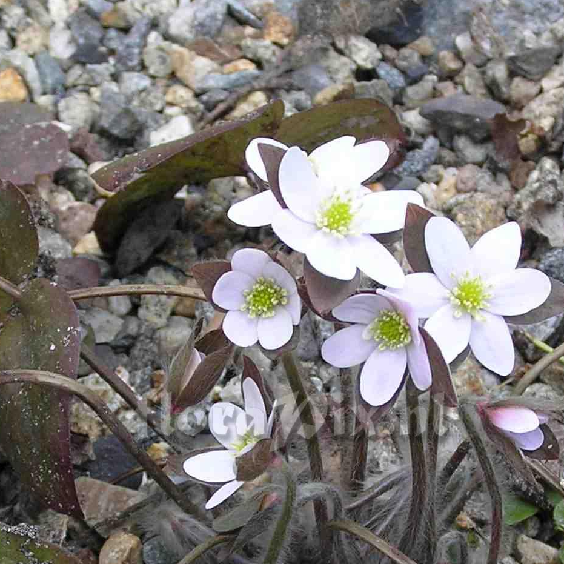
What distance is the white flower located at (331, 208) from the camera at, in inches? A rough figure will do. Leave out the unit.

9

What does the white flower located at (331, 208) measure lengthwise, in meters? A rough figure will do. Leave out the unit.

0.03

